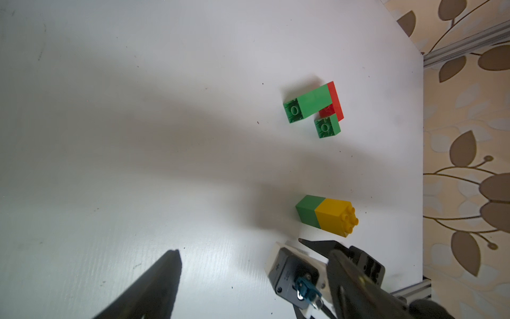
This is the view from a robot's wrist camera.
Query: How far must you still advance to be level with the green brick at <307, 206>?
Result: 5.7 in
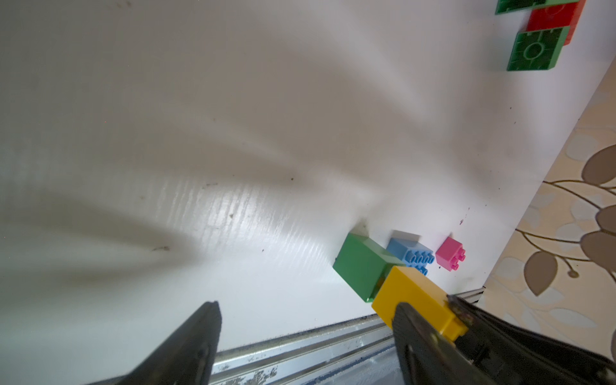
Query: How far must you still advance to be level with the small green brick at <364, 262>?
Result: 2.3 in
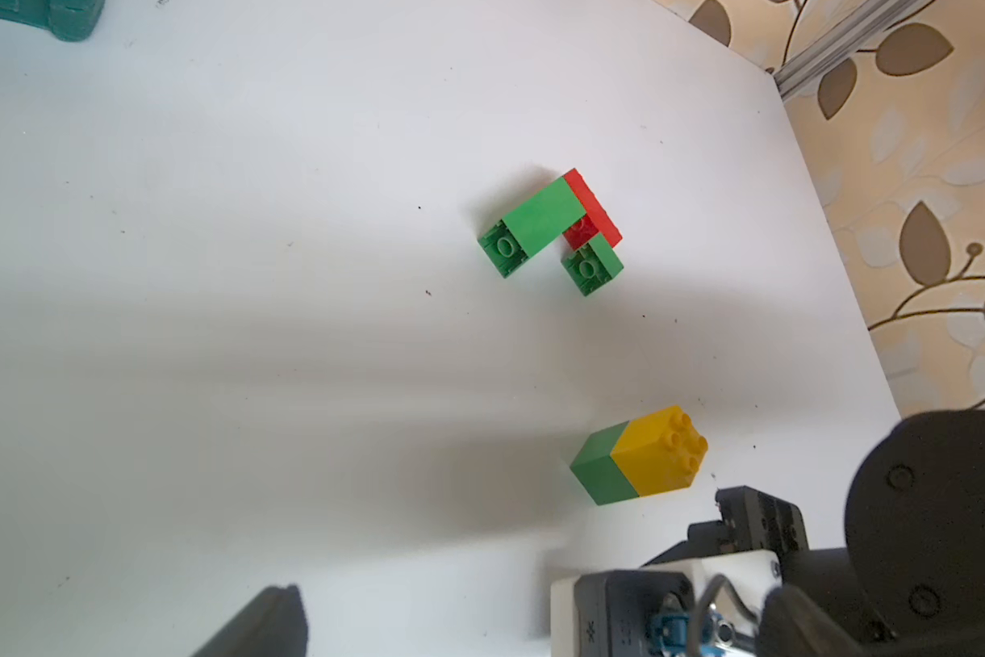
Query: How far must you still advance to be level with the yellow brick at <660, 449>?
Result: 6.7 in
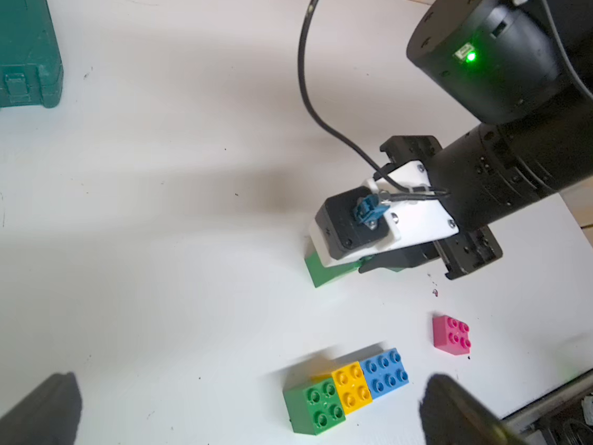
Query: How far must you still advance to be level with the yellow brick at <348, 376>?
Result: 5.6 in
